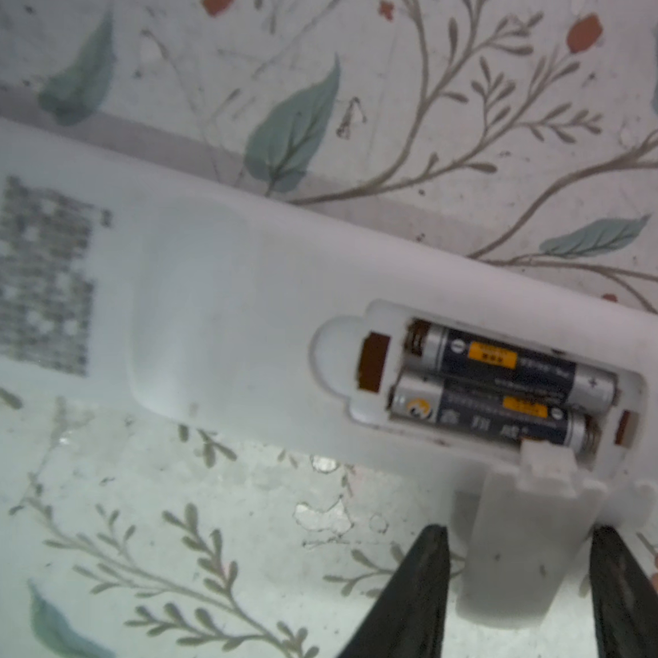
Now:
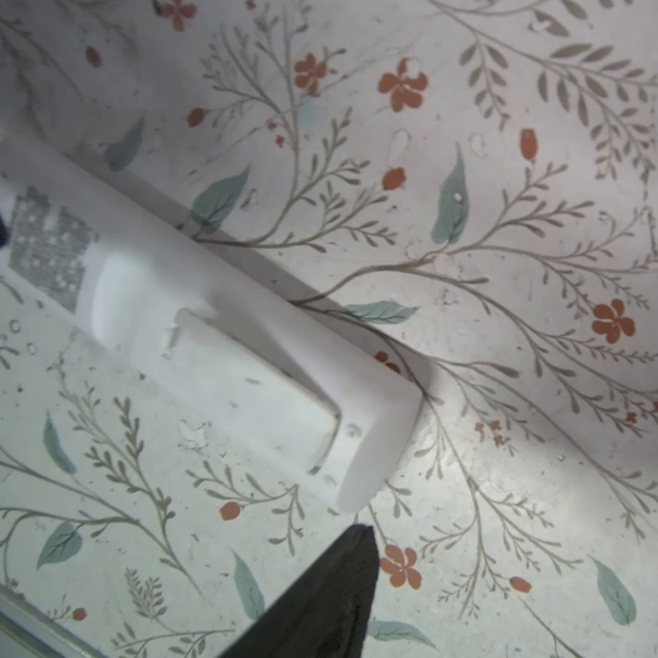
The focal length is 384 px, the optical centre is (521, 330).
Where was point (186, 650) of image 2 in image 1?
out of view
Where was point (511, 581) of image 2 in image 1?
out of view
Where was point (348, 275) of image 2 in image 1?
[538, 197]
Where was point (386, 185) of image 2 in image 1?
[573, 46]
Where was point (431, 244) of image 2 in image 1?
[654, 119]
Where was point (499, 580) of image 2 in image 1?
out of view
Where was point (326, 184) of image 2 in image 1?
[479, 64]
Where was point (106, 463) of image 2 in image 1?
[173, 622]
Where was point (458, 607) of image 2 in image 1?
out of view
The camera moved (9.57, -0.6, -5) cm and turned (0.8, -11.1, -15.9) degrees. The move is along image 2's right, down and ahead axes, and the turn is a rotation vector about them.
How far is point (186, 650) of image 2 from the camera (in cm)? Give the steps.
Same point in image 1: out of view, so can't triangulate
Depth by eye ~ 17.5 cm
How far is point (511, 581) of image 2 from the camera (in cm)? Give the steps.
Same point in image 1: out of view, so can't triangulate
Depth by eye ~ 14.7 cm
